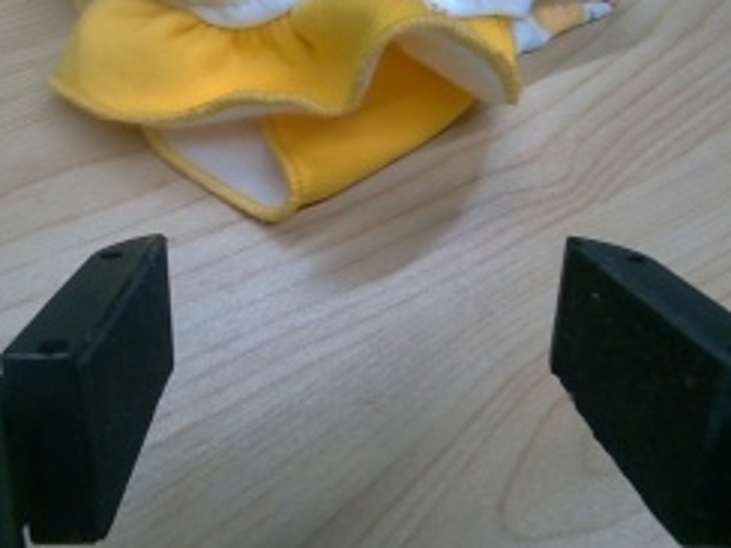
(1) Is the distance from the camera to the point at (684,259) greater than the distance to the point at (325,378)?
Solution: Yes.
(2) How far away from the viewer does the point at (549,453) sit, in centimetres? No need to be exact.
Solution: 13 centimetres.
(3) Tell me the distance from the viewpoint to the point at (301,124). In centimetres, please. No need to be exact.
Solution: 15 centimetres.
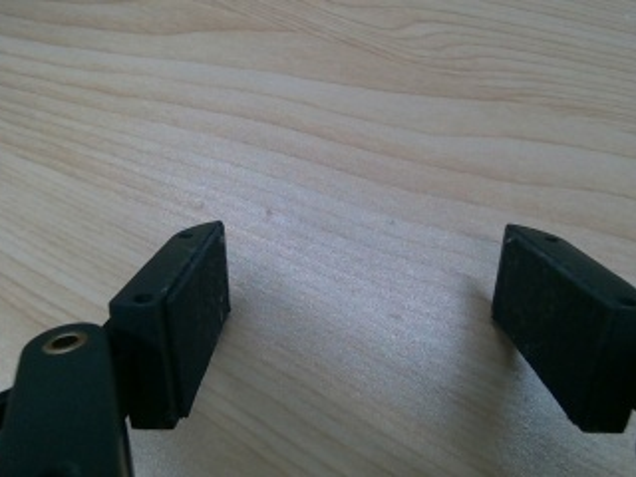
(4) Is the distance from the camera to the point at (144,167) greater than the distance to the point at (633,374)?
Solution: Yes.
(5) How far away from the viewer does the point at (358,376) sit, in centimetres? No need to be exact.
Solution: 10 centimetres.
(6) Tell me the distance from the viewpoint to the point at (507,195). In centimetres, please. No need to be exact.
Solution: 12 centimetres.
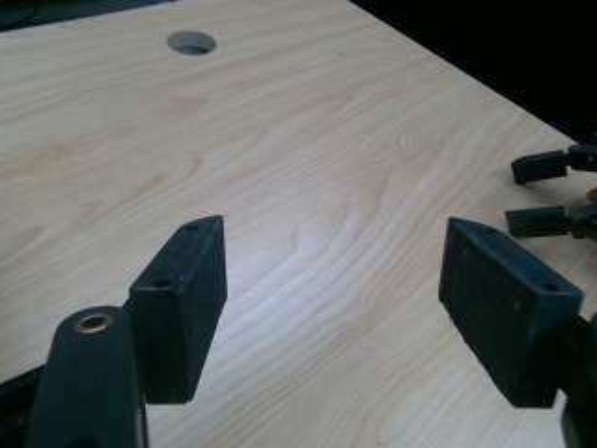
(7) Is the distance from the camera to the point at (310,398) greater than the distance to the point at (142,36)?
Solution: No.
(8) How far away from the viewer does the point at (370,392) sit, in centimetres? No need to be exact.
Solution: 22 centimetres.
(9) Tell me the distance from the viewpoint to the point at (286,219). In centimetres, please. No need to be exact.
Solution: 29 centimetres.
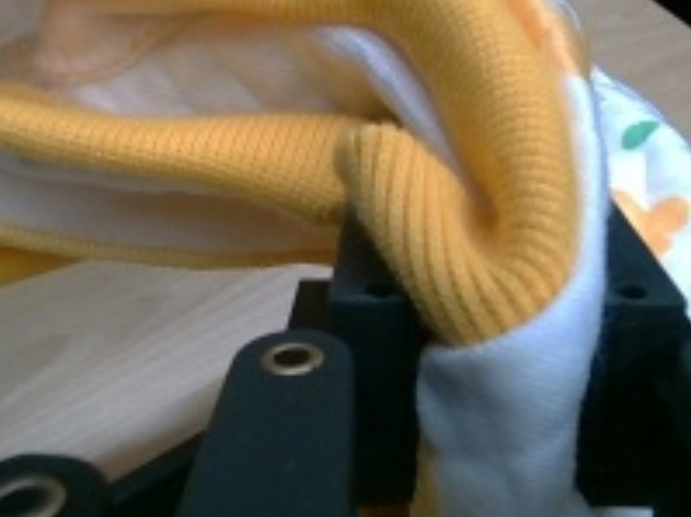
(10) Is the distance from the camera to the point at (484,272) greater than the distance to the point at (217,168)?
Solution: No.
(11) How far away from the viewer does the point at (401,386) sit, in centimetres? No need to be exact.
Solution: 8 centimetres.
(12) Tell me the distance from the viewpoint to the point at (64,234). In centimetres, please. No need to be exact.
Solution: 11 centimetres.
